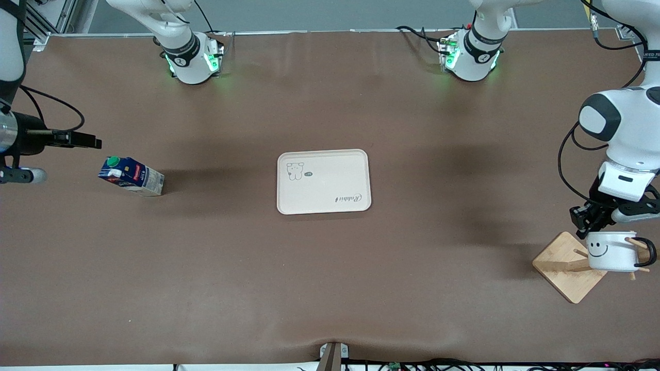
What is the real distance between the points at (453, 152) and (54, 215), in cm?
134.5
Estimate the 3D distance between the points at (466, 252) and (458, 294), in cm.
13.3
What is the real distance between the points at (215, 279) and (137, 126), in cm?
63.4
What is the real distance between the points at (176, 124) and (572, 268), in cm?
137.1
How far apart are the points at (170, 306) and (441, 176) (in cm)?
93.8
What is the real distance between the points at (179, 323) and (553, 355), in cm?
105.8
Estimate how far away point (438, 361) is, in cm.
94.0
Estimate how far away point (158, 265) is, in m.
1.053
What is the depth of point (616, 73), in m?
1.279
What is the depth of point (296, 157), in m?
1.164
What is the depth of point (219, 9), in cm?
245.7
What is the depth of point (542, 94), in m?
1.241
